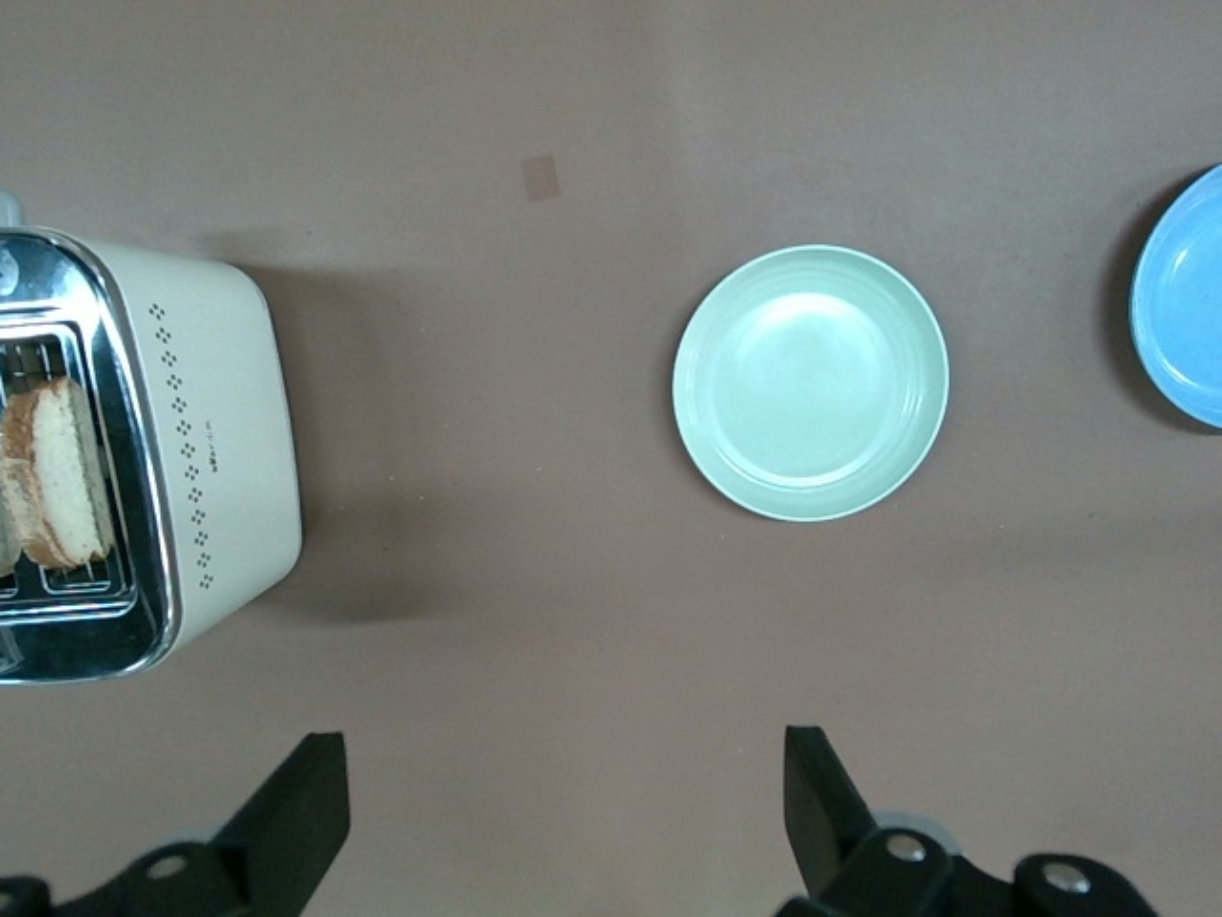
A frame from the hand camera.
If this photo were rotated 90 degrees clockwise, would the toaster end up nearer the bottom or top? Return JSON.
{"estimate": "top"}
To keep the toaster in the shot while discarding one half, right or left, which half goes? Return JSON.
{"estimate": "right"}
